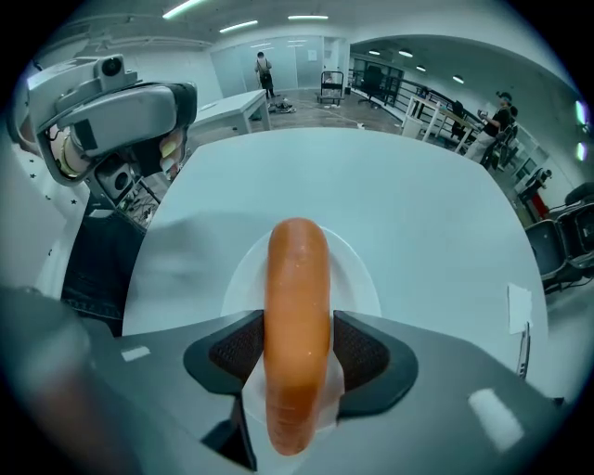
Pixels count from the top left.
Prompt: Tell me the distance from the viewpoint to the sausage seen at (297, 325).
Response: roughly 7.9 centimetres

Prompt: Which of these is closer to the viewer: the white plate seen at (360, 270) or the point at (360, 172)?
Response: the white plate seen at (360, 270)

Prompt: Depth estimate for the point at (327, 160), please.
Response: roughly 20.6 centimetres

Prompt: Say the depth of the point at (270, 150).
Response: roughly 22.9 centimetres

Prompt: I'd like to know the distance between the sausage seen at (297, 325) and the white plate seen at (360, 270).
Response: roughly 7.3 centimetres

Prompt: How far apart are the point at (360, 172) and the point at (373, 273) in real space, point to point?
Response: roughly 15.4 centimetres

